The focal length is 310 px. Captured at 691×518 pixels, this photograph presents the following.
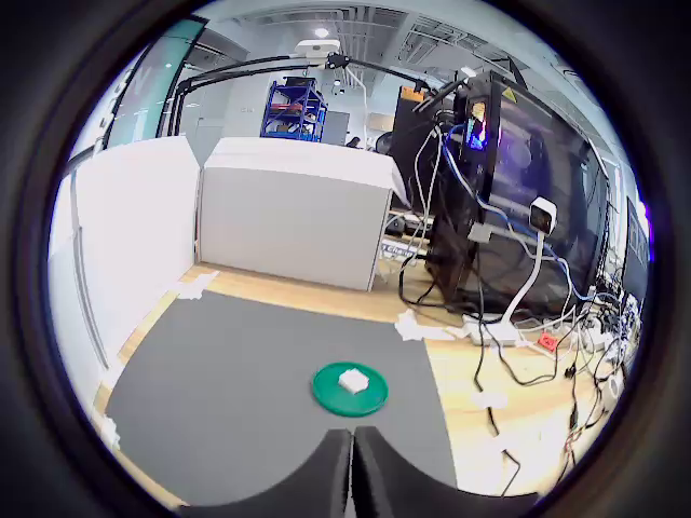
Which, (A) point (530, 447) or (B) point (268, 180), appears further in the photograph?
(B) point (268, 180)

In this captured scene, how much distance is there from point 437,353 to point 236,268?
0.39 meters

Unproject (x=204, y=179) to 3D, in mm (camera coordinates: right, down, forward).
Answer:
(-260, -159, 469)

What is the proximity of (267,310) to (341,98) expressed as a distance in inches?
217.19

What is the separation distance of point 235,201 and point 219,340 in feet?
0.82

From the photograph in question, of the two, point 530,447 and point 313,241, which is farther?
point 313,241

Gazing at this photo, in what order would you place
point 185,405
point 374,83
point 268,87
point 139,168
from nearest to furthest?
point 185,405 → point 139,168 → point 268,87 → point 374,83

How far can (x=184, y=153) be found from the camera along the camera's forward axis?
40.2 cm

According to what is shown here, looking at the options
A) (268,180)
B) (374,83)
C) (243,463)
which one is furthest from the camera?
(374,83)

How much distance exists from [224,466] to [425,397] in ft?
0.81

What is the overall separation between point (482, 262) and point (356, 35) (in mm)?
4520

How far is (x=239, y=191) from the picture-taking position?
1.576 ft

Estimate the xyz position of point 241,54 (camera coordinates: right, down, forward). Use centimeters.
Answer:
(-163.2, -324.9, 294.3)

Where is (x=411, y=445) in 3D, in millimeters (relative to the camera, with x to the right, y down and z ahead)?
(63, 179, 246)

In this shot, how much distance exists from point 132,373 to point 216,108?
4.17 metres

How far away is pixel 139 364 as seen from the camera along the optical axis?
254 millimetres

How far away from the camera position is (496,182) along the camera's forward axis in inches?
16.80

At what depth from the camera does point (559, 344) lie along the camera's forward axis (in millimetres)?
440

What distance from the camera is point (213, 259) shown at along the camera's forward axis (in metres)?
0.54

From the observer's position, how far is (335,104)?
4.96m

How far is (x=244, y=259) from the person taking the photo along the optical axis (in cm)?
53.8

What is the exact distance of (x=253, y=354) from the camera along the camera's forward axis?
1.130 ft

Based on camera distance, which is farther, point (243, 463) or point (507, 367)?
point (507, 367)
